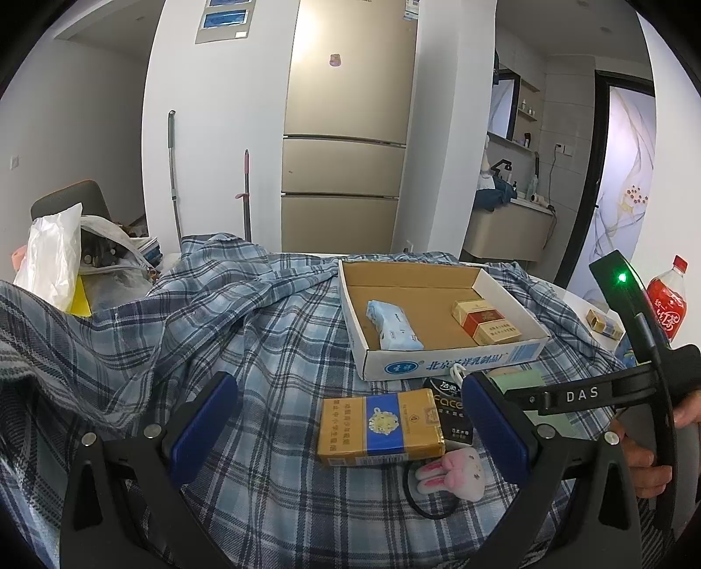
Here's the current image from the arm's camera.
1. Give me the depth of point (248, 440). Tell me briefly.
163 millimetres.
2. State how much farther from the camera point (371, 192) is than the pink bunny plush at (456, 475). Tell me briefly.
About 970 millimetres further away.
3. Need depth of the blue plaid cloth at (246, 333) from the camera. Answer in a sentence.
The blue plaid cloth at (246, 333) sits about 255 millimetres away.
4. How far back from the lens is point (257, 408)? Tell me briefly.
Approximately 187 millimetres.
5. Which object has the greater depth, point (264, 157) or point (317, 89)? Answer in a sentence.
Point (264, 157) is more distant.
